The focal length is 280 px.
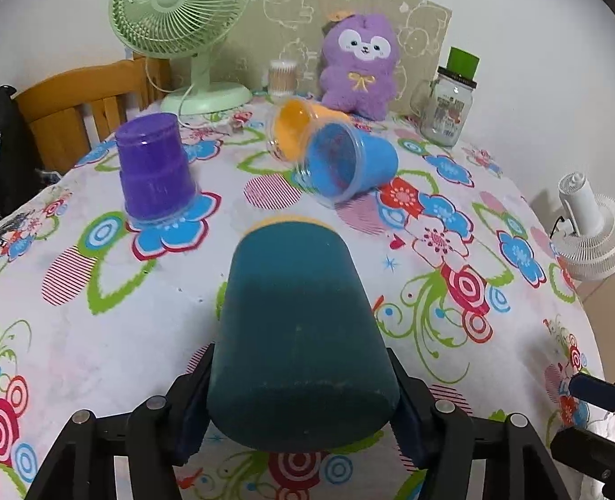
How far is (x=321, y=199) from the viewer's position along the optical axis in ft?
0.839

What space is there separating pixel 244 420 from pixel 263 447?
23mm

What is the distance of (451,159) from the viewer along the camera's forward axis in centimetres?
40.1

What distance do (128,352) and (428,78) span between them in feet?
2.173

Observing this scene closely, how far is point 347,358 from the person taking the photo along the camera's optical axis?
0.074 meters

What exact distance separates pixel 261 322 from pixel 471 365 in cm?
16.1

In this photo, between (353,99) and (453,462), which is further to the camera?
(353,99)

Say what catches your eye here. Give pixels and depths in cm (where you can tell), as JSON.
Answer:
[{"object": "teal cup", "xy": [300, 336], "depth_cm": 7.8}, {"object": "glass jar", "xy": [450, 104]}, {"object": "green fan", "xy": [181, 32]}, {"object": "blue cup", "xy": [347, 162], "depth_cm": 26.5}, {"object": "orange cup", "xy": [295, 127], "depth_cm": 29.6}, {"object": "wooden chair", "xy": [71, 108]}]

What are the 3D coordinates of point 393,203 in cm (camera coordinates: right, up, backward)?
(8.8, 4.9, -27.1)

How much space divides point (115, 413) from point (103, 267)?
11.7 centimetres

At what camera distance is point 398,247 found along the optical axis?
0.739 ft

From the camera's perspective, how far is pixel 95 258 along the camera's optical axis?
17.9cm

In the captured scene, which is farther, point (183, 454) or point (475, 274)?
point (475, 274)

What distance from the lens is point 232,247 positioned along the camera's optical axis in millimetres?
203

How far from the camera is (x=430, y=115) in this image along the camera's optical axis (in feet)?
1.350

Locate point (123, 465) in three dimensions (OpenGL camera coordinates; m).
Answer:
(-0.099, -0.113, -0.087)

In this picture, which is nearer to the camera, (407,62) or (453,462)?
(453,462)

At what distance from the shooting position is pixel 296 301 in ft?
0.300
